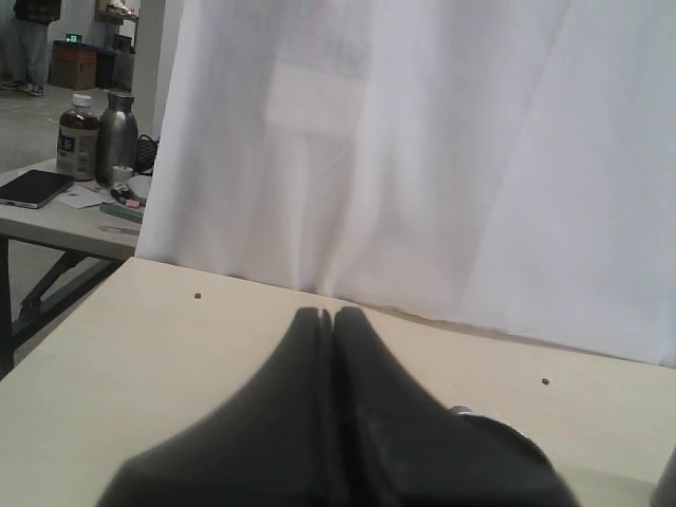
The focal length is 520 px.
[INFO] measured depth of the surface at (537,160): 67.5 cm
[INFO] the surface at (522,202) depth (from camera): 68.9 cm
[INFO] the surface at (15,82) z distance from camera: 456.6 cm
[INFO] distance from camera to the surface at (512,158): 67.5 cm
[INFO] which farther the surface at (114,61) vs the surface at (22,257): The surface at (114,61)
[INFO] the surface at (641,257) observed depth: 70.1 cm
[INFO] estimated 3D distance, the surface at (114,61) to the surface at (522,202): 490.4 cm
